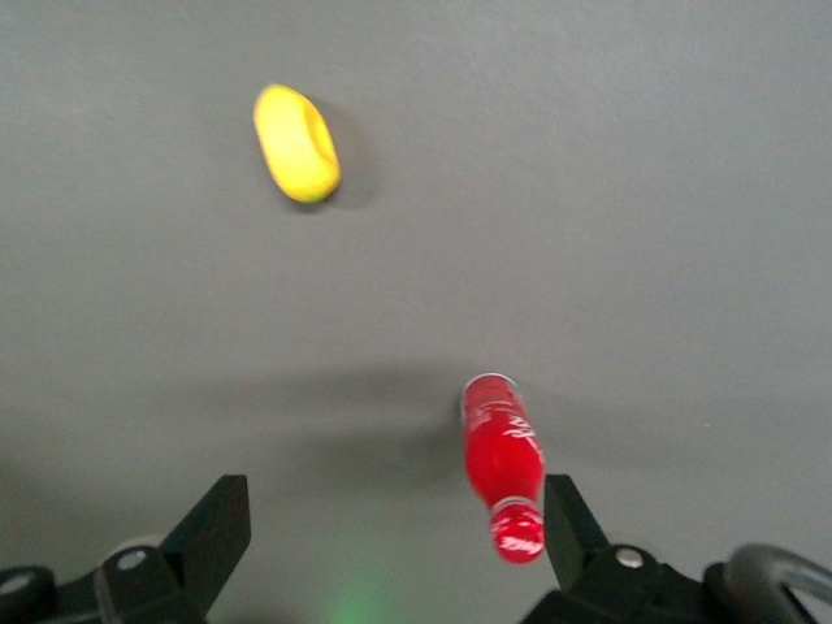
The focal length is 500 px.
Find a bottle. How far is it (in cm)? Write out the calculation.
Pixel: (503, 469)
Endpoints: (468, 480), (543, 457)
Apparent span = sqrt((543 - 468)^2 + (480 - 457)^2) = 78 px
Actual span ≈ 4.7 cm
Distance = focal length * actual span / apparent span = 500 * 4.7 / 78 = 30.1 cm
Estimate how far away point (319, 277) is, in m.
0.41
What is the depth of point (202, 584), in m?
0.11
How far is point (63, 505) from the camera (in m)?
0.46
